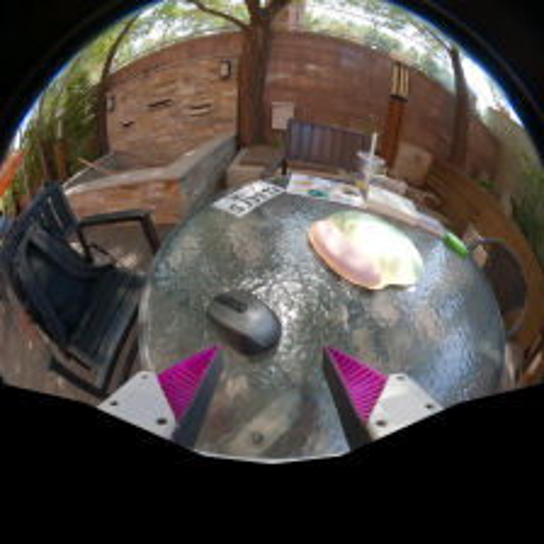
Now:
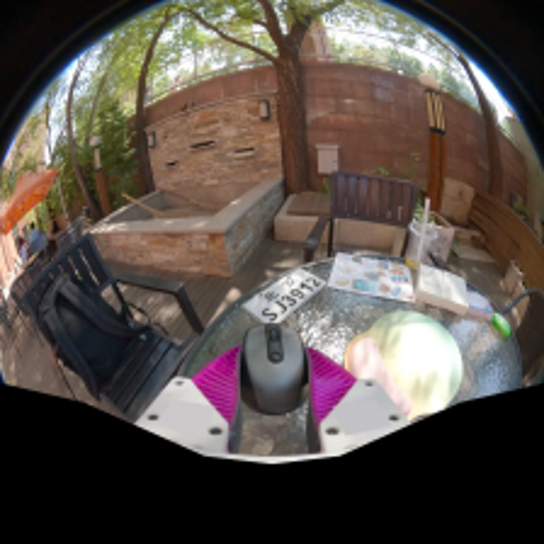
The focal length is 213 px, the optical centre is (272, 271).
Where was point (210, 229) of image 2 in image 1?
[165, 177]
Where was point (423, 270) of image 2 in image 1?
[372, 188]
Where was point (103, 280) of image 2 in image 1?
[68, 225]
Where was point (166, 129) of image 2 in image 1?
[125, 92]
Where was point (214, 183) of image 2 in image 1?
[168, 140]
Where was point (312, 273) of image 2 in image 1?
[271, 183]
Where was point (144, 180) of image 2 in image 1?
[99, 144]
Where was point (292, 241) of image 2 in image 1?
hidden
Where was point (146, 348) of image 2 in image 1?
[110, 287]
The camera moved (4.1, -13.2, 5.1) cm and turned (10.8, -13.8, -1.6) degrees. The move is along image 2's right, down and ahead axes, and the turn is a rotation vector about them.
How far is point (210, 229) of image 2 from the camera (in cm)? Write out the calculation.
In image 1: (165, 177)
Lens distortion: too large to triangulate
Depth ≈ 156.3 cm
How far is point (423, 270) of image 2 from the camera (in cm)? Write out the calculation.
In image 1: (372, 188)
Lens distortion: too large to triangulate
Depth ≈ 43.6 cm
